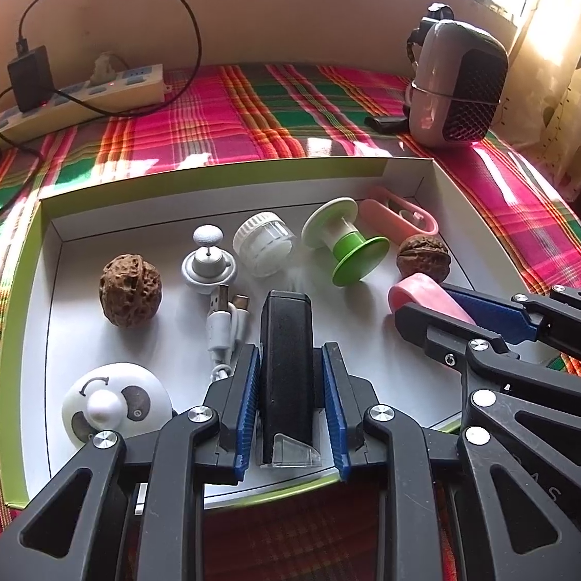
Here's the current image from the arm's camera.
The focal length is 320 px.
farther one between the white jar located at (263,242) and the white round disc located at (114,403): the white jar
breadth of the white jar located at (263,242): 2.7 centimetres
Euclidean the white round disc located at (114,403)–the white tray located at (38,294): 7.5 centimetres
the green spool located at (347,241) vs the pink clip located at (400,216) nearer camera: the green spool
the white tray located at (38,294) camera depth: 11.8 centimetres
